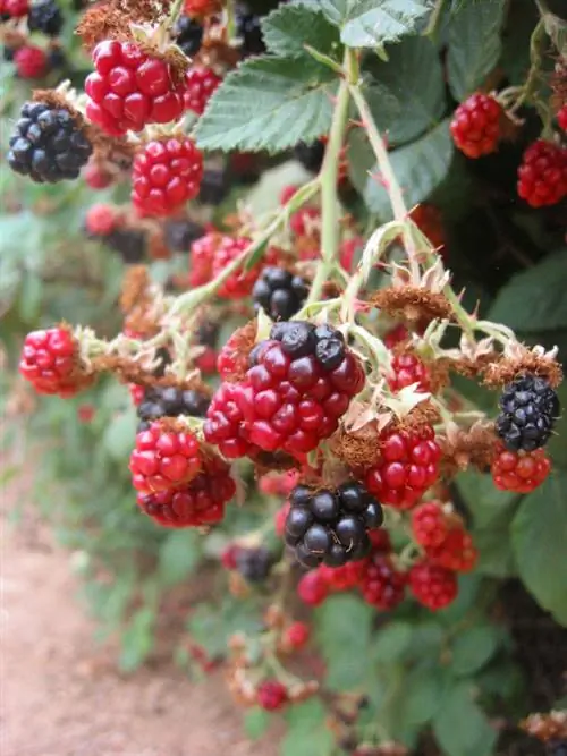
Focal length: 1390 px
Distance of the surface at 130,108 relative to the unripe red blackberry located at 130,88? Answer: approx. 4 mm
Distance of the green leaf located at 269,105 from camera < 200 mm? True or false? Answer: false
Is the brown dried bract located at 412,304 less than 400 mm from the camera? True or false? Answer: true
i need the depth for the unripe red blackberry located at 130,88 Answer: approx. 262 mm
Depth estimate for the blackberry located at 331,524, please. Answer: approx. 245 mm
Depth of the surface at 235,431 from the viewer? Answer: approx. 248 mm
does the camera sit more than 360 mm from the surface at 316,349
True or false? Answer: false
